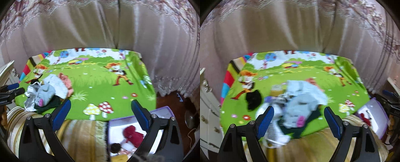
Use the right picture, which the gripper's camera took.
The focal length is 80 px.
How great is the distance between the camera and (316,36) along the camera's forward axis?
21.82 inches

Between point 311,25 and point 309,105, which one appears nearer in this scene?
point 309,105

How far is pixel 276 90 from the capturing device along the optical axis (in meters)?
0.29

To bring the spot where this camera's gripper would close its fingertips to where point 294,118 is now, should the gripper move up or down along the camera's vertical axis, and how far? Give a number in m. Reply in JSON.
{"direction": "down", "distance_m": 0.059}

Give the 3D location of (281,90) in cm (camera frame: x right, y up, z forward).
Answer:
(-6.9, -1.7, 29.5)

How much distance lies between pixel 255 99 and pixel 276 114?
0.448ft

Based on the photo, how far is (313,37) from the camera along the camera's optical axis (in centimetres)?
55.7

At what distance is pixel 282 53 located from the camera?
0.62m

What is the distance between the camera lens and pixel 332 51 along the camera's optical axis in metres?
0.70

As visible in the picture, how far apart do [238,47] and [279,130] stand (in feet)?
2.04

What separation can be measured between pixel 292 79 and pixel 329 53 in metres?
0.56

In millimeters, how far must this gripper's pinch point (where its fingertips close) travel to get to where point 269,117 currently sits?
54

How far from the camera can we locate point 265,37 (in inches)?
18.04

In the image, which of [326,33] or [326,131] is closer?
[326,131]

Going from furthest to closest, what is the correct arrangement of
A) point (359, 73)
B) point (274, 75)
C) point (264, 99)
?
point (359, 73) → point (274, 75) → point (264, 99)

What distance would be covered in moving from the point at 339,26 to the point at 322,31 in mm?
178

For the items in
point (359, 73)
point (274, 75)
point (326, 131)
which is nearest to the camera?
point (326, 131)

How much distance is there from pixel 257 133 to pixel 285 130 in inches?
6.71

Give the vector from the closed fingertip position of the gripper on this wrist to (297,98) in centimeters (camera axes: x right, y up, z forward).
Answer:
(-0.2, -0.4, 9.7)

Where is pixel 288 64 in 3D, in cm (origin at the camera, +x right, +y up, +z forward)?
(-7.6, 17.2, 58.0)

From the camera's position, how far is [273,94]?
0.955ft

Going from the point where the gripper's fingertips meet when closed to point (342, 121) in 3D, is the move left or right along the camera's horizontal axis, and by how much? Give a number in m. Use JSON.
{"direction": "right", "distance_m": 0.051}

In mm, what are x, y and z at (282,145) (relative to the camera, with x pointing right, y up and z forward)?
(-42, -156, 153)

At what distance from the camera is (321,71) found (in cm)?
53.0

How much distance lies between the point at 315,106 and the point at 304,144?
121 mm

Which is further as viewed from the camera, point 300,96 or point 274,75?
point 274,75

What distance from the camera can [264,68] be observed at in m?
0.50
